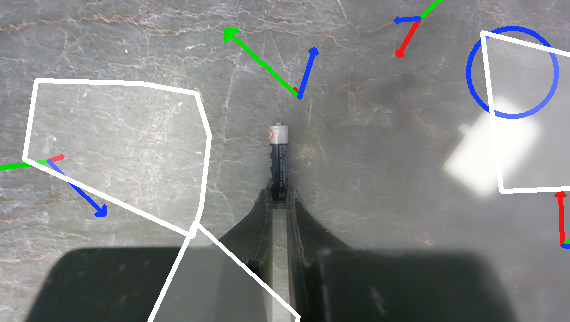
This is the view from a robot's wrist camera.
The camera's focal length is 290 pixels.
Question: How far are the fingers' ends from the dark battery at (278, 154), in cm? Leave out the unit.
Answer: 2.1

